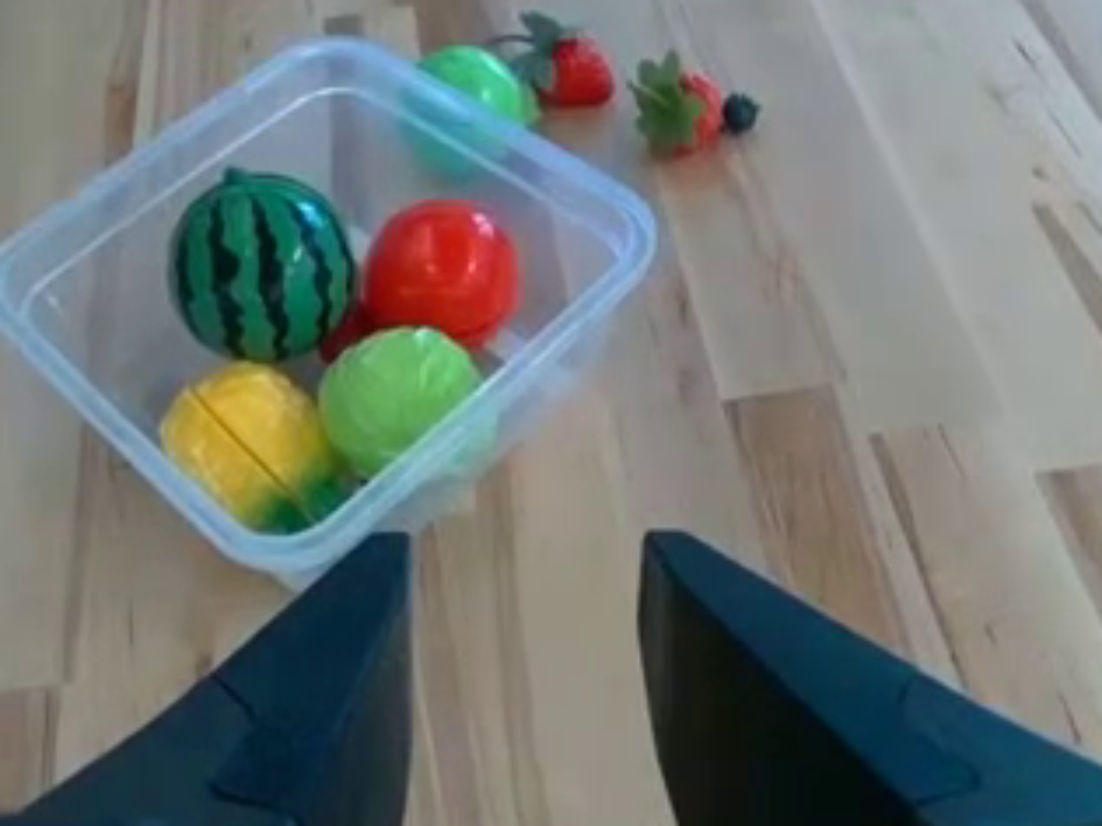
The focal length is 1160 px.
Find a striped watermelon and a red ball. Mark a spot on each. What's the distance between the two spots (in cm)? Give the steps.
Striped watermelon: at (260, 246), depth ~ 37.5 cm
Red ball: at (439, 271), depth ~ 38.6 cm
Offset in the image plane ~ 5.8 cm
Depth offset = 38.6 - 37.5 = 1.1 cm
Distance = sqrt(offset in the image plane**2 + depth offset**2) = sqrt(5.8**2 + 1.1**2) = 5.9 cm
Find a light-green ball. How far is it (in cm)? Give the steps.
Position in the image: (400, 379)
Edges: (331, 438), (450, 340)
Span in the image = sqrt((450 - 331)**2 + (438 - 340)**2) = 154 px
Actual span ~ 4.8 cm
Distance from the camera = focal length * actual span / span in the image = 1160 * 4.8 / 154 = 36.2 cm
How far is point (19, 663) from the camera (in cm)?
36.9
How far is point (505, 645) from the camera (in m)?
0.355
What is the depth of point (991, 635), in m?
0.343
